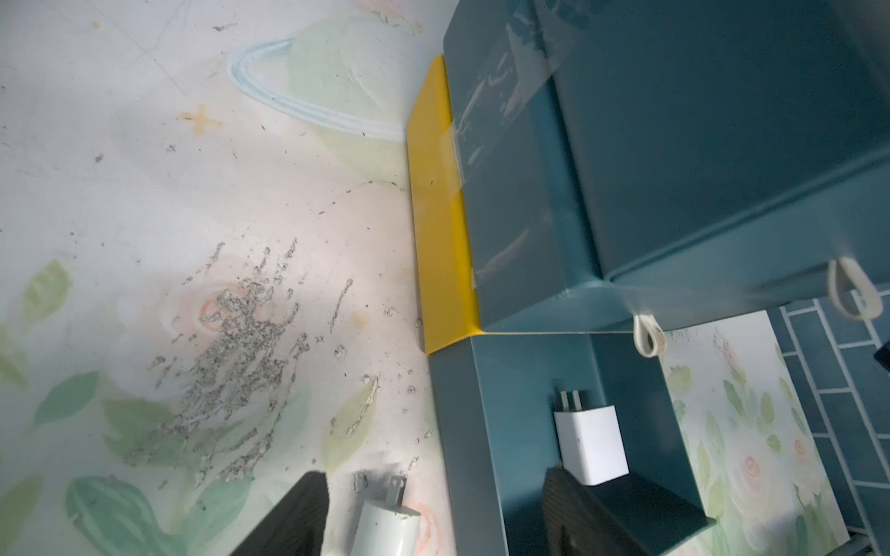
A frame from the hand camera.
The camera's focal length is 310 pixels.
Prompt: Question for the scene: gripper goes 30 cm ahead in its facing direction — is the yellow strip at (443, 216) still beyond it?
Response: no

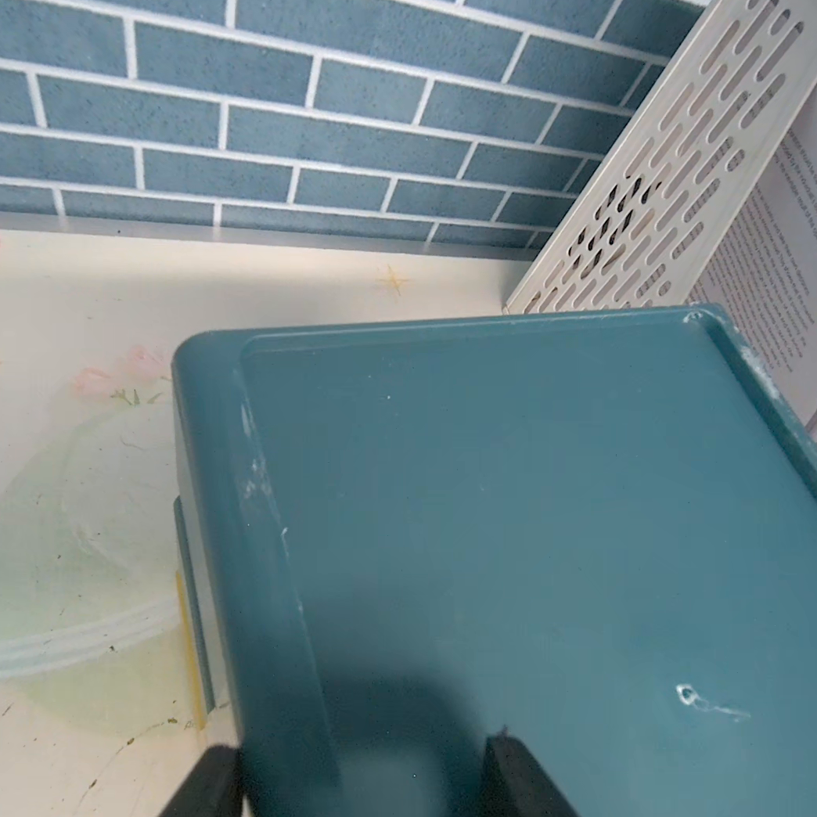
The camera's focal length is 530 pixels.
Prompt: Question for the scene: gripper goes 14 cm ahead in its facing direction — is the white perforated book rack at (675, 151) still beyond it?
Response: yes

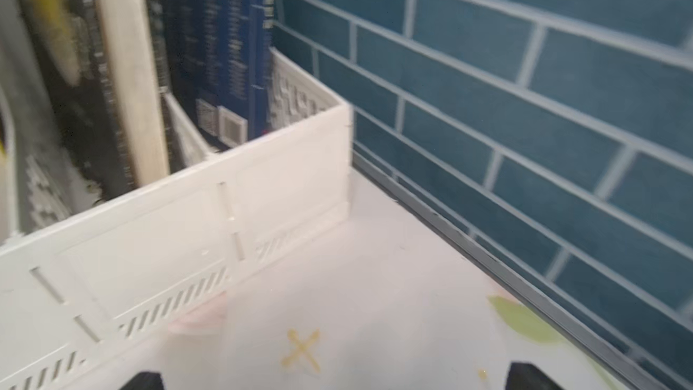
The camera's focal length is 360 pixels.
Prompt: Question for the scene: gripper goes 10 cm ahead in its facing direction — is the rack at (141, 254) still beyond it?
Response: no

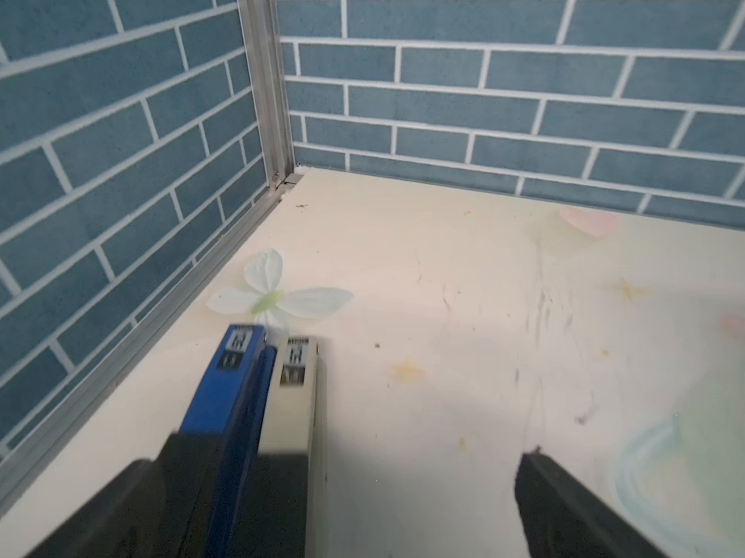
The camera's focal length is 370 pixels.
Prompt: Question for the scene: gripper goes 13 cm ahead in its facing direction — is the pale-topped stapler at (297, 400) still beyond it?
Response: no

